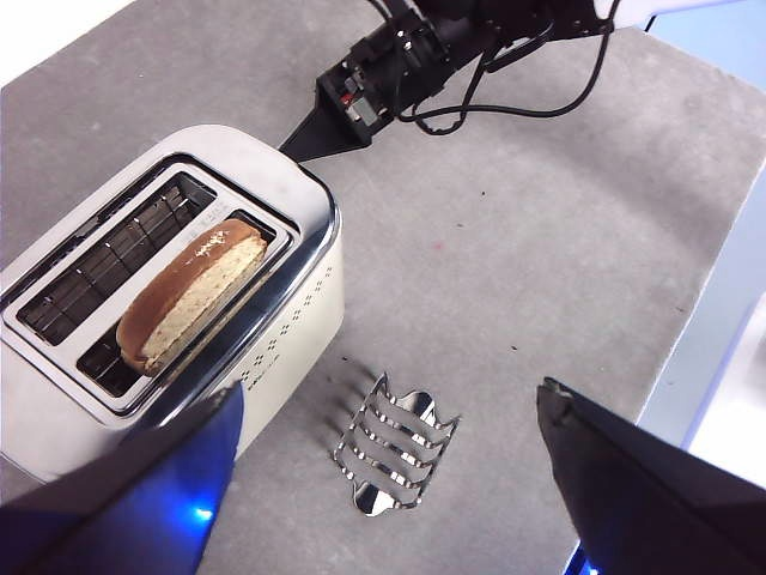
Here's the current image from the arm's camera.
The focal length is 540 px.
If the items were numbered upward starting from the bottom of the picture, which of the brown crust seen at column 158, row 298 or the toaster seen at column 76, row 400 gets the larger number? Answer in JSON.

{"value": "the brown crust"}

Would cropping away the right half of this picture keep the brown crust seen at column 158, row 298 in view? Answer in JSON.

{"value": "yes"}

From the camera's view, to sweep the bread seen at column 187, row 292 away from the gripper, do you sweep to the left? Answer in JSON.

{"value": "yes"}

